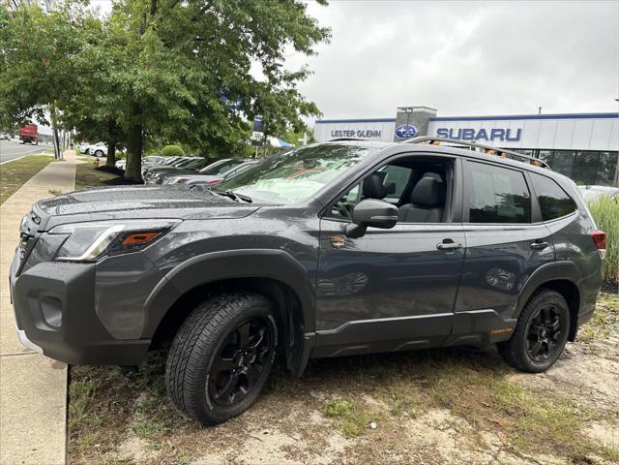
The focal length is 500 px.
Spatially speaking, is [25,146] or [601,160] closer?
[601,160]

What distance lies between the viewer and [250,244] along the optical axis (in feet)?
8.80

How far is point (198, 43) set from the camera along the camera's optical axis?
15.9 m

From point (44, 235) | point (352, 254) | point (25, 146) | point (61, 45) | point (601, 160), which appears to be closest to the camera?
point (44, 235)

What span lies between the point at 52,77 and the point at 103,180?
4778 millimetres

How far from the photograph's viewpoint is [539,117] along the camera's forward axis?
80.3 feet

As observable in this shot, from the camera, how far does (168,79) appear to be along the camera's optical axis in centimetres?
1321

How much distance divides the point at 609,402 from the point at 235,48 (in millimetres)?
15507

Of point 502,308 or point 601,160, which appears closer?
point 502,308

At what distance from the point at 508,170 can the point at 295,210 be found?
200 centimetres

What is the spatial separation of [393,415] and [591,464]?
1.16 metres

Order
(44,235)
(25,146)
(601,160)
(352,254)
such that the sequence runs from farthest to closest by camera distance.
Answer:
(25,146) → (601,160) → (352,254) → (44,235)

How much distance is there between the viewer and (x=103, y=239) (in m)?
2.42

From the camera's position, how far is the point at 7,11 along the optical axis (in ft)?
48.6

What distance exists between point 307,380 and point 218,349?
1.10 m

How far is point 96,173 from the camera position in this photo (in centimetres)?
2327

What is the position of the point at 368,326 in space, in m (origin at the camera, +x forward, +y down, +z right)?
(3.14, 0.60, 0.38)

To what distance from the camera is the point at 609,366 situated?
4500mm

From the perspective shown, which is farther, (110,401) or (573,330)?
(573,330)

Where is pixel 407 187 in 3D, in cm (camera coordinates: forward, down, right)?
(418, -38, 83)

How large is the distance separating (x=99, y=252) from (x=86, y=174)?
21.5 m

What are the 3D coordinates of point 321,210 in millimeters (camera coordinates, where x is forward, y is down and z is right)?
(2973, -131, 73)

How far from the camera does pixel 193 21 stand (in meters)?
15.8
